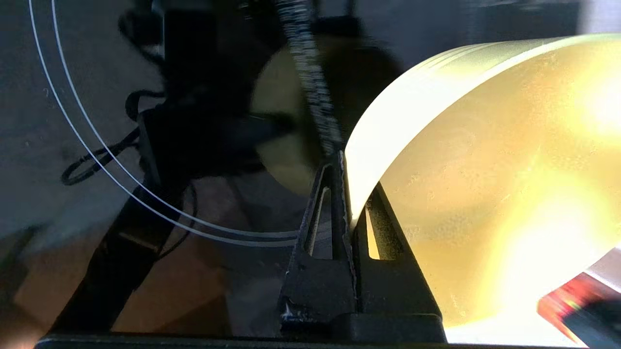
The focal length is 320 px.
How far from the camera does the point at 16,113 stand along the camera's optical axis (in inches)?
6.82

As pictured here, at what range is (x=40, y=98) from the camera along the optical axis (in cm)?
17.7

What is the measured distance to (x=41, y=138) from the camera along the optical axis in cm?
18.0

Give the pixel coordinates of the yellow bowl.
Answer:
(484, 194)

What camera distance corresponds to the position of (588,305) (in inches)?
10.65

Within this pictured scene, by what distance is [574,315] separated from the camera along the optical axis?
273 mm

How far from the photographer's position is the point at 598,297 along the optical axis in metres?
0.269

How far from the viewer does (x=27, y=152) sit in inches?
7.06

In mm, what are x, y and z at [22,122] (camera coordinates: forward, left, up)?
(175, 161, 31)

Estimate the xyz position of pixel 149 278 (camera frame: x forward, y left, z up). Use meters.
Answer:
(0.185, 0.095, -0.059)

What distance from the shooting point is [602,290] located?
0.889ft
